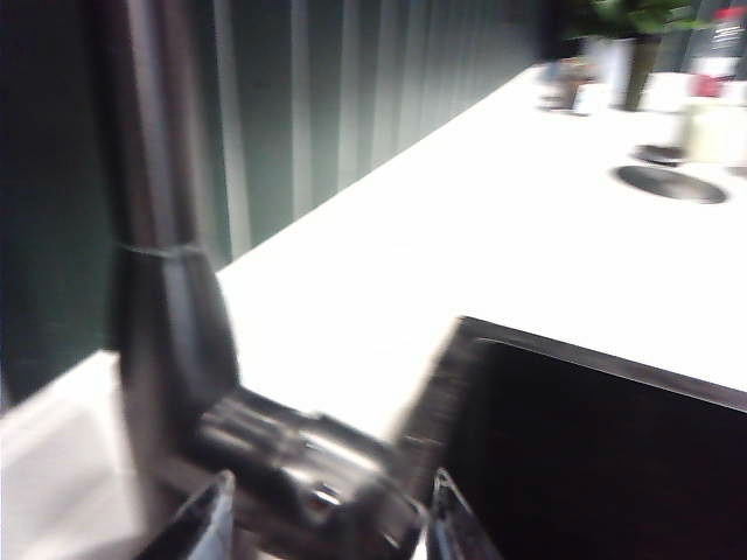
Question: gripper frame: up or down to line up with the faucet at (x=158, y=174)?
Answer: up

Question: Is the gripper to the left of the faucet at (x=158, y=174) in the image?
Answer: no

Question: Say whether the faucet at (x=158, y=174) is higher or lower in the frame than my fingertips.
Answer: higher

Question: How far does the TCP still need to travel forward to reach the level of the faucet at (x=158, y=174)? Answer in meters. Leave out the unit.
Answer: 0.065

